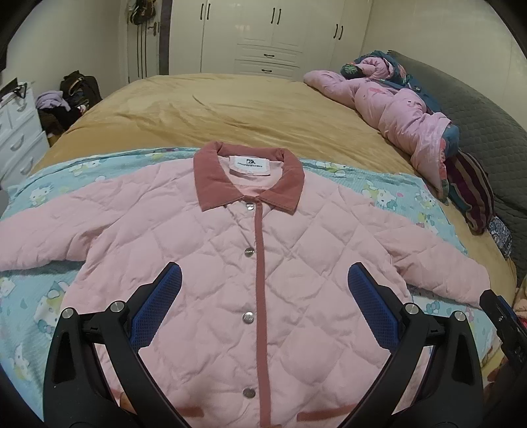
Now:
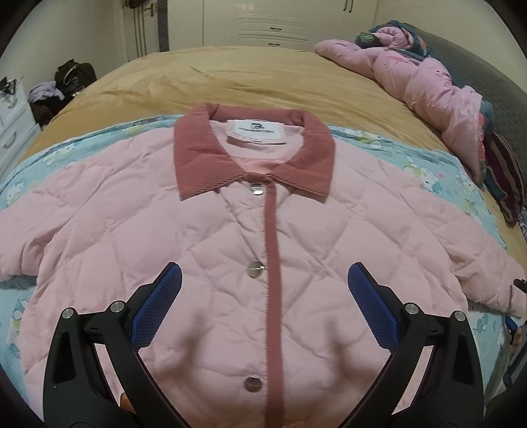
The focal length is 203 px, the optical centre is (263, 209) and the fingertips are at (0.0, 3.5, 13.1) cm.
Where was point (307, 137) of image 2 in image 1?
[285, 171]
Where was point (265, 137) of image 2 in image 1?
[256, 170]
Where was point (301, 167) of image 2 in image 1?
[279, 192]
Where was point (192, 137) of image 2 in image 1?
[206, 169]
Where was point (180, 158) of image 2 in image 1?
[200, 183]
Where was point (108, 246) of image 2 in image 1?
[151, 239]
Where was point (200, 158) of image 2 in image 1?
[213, 185]
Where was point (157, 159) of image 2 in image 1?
[183, 183]
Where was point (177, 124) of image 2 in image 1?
[194, 158]
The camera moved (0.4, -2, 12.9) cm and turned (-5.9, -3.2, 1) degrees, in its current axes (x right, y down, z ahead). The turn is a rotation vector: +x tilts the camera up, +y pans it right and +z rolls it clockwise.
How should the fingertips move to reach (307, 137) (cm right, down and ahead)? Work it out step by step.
Same point in image 1: (285, 171)
Lens distortion: too large to triangulate
Depth by eye ≈ 26.8 cm
Right of the camera ≈ 6.2 cm
Down from the camera ≈ -10.2 cm
From the fingertips = (right, down, depth) − fingertips = (6.2, -10.2, 26.8) − (0.0, 3.5, 13.1) = (6.2, -13.7, 13.7) cm
Between the fingers? no
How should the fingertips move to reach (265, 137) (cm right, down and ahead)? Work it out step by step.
Same point in image 1: (256, 170)
Lens distortion: too large to triangulate
Depth by eye ≈ 28.2 cm
Right of the camera ≈ 0.4 cm
Down from the camera ≈ -10.5 cm
From the fingertips = (right, down, depth) − fingertips = (0.4, -10.5, 28.2) − (0.0, 3.5, 13.1) = (0.4, -14.0, 15.1) cm
Between the fingers? no
